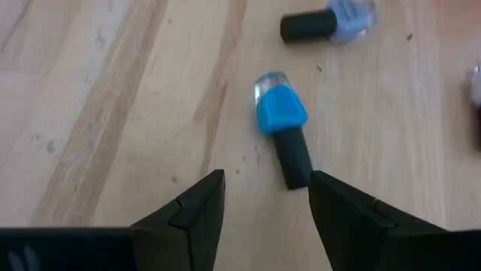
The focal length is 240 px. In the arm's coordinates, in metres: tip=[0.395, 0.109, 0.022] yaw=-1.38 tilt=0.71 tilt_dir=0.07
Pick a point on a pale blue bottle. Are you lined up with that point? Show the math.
Pale blue bottle: at (330, 22)
Spot straight below the gripper: (258, 184)
Offset right in the picture ≈ 0.044 m
Offset up in the picture ≈ 0.094 m
Picture right, in the arm's axes = (cos(yaw), sin(yaw)) = (cos(-1.38), sin(-1.38)) = (0.190, -0.982)
Picture up, in the arm's axes = (-sin(yaw), cos(yaw)) = (0.982, 0.190)
Move = offset right * picture right + offset up * picture up = 0.044 * (0.190, -0.982) + 0.094 * (0.982, 0.190) = (0.101, -0.025) m
New position = tip + move = (0.395, 0.109) + (0.101, -0.025) = (0.496, 0.084) m
Distance to move = sqrt(0.101^2 + (-0.025)^2) = 0.104 m
Lined up (within 0.02 m)? 0.104 >= 0.02, so no
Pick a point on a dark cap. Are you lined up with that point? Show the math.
Dark cap: at (292, 162)
Spot straight below the gripper: (258, 184)
Offset right in the picture ≈ 0.017 m
Offset up in the picture ≈ 0.009 m
Picture right, in the arm's axes = (cos(yaw), sin(yaw)) = (cos(-1.38), sin(-1.38)) = (0.190, -0.982)
Picture up, in the arm's axes = (-sin(yaw), cos(yaw)) = (0.982, 0.190)
Move = offset right * picture right + offset up * picture up = 0.017 * (0.190, -0.982) + 0.009 * (0.982, 0.190) = (0.012, -0.015) m
New position = tip + move = (0.395, 0.109) + (0.012, -0.015) = (0.407, 0.094) m
Distance to move = sqrt(0.012^2 + (-0.015)^2) = 0.019 m
Lined up (within 0.02 m)? 0.019 < 0.02, so yes
